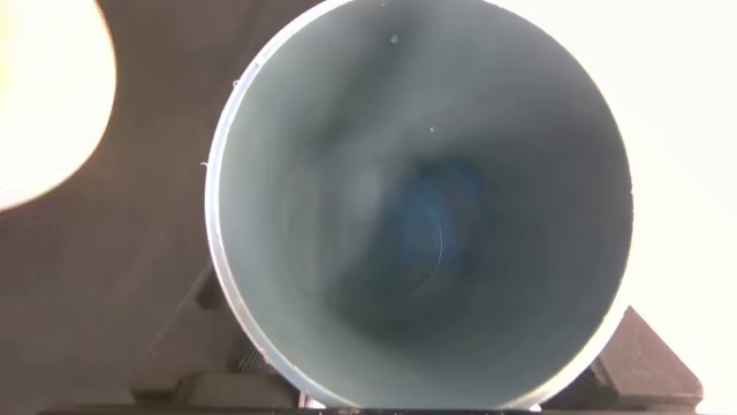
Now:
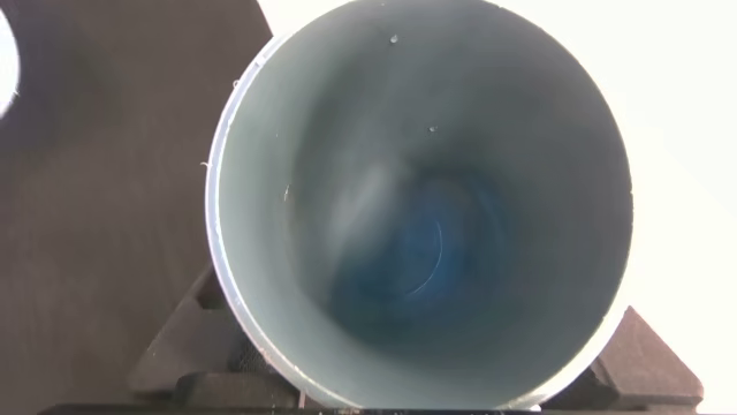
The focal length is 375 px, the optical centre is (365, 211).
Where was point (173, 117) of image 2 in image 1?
out of view
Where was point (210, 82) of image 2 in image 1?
out of view
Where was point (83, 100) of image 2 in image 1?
out of view
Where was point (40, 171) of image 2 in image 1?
out of view
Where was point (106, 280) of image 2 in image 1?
out of view
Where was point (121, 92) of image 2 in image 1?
out of view
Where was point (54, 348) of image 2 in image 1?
out of view
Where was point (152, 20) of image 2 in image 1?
out of view
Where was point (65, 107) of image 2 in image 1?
out of view
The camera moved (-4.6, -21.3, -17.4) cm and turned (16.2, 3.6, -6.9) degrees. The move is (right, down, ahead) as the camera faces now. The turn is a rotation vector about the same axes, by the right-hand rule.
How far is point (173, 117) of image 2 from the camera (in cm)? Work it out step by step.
Same point in image 1: out of view, so can't triangulate
Depth by eye ≈ 29.0 cm
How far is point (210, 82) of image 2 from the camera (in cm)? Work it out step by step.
Same point in image 1: out of view, so can't triangulate
Depth by eye ≈ 31.5 cm
